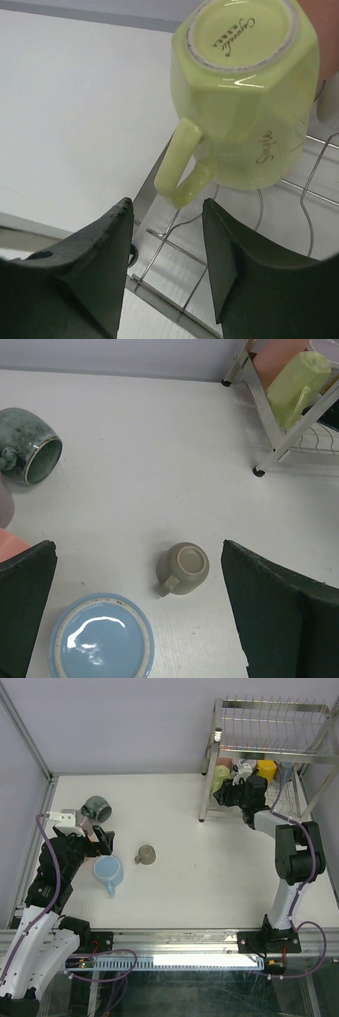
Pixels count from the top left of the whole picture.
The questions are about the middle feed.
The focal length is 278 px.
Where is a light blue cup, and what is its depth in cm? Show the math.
Location: (102, 636)
Edges: (50, 635), (152, 635)
Size in the image = 152 - 50 = 102 px
Physical size ≈ 9.9 cm
Distance from the camera = focal length * physical size / size in the image = 278 * 9.9 / 102 = 27.0 cm
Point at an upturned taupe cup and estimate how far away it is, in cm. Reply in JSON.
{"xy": [183, 566], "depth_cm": 35.4}
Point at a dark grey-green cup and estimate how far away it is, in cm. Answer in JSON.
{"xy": [20, 445], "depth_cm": 34.6}
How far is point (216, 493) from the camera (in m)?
0.49
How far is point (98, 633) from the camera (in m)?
0.27
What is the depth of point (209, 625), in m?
0.38
